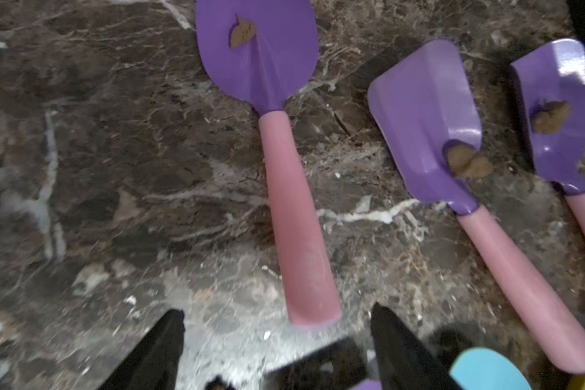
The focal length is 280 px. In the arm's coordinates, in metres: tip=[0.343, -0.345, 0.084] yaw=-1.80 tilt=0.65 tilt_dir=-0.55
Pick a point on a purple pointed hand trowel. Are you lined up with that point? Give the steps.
Purple pointed hand trowel: pixel (260, 62)
Spot straight below the gripper: (247, 274)
Error right in the picture ≈ 0.006 m
Error up in the picture ≈ 0.114 m
Picture right, in the arm's axes = (cos(yaw), sin(yaw)) = (cos(-1.80), sin(-1.80)) = (-0.227, -0.974)
Picture up, in the arm's axes = (-sin(yaw), cos(yaw)) = (0.974, -0.227)
Move = error right × picture right + error up × picture up = 0.006 × (-0.227, -0.974) + 0.114 × (0.974, -0.227) = (0.110, -0.032) m
Target = tip + move = (0.343, -0.345) + (0.110, -0.032) = (0.453, -0.377) m
Distance to move = √(0.110² + (-0.032)²) = 0.115 m
Lined up (within 0.02 m)? 0.115 ≥ 0.02, so no
